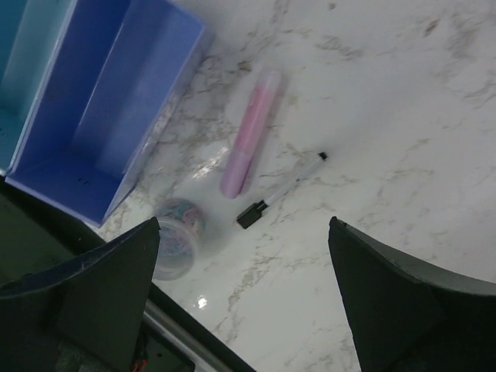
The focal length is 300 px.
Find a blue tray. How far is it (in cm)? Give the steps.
Position in the image: (129, 57)
Edges: (51, 73), (161, 129)
Apparent span = √((161 − 51)² + (129 − 73)²) = 123 px
True span ≈ 9.5 cm
Depth = focal length × true span ÷ apparent span = 300 × 9.5 ÷ 123 = 23.2 cm
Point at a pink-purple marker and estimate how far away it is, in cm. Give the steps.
Position in the image: (267, 84)
Edges: (226, 197), (273, 68)
Apparent span = √((273 − 226)² + (197 − 68)²) = 137 px
True span ≈ 11.9 cm
Depth = focal length × true span ÷ apparent span = 300 × 11.9 ÷ 137 = 26.1 cm
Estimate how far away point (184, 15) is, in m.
0.24
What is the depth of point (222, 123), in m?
0.27
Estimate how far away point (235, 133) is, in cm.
27.6
